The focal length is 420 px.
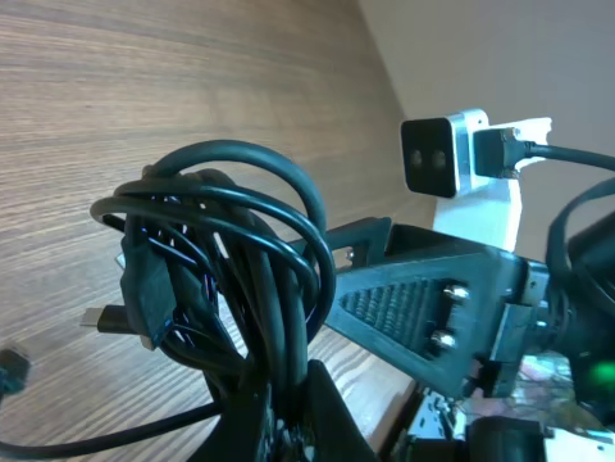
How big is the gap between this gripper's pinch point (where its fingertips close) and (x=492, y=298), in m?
0.114

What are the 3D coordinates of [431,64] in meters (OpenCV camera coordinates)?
(0.250, -0.336, 0.849)

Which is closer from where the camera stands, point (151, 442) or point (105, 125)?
point (151, 442)

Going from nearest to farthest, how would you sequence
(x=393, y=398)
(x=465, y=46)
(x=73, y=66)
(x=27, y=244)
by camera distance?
(x=27, y=244) < (x=73, y=66) < (x=393, y=398) < (x=465, y=46)

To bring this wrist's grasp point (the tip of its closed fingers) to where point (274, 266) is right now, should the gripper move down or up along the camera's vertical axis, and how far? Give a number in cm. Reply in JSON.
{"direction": "up", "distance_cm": 2.6}

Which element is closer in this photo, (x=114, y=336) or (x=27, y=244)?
(x=27, y=244)

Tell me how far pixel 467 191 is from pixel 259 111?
1.123 ft

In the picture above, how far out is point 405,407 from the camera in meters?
0.553

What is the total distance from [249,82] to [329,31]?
0.306 m

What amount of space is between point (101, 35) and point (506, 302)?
0.370 metres

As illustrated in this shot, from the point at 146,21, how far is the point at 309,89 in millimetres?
264

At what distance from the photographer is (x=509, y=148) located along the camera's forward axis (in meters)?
0.199

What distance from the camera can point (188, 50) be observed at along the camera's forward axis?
0.430m

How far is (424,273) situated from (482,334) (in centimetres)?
3.8

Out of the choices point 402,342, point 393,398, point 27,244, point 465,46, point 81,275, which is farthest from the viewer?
point 465,46

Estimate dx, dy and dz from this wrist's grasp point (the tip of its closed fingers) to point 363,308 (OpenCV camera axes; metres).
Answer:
(0.026, -0.004, 0.069)

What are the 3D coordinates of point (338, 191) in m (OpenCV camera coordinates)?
(0.043, -0.054, 0.585)

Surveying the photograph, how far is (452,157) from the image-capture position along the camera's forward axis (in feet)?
0.677

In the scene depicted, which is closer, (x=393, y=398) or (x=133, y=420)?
(x=133, y=420)

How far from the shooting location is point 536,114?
77.4 cm

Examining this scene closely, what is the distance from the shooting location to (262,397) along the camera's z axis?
0.241 ft

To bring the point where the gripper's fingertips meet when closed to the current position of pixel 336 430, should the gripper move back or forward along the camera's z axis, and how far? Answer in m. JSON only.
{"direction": "back", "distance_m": 0.033}

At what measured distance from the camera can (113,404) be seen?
0.881 ft

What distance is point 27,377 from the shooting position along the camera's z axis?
0.236 meters

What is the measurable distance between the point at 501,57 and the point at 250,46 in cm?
51.2

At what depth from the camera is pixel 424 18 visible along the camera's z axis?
83.4cm

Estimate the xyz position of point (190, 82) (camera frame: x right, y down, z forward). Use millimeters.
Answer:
(-119, -150, 417)
